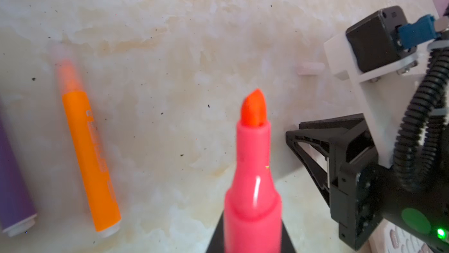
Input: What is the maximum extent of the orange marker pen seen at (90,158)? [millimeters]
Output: Looks like 140 millimeters.
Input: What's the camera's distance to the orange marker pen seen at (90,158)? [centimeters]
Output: It's roughly 15.2 centimeters from the lens.
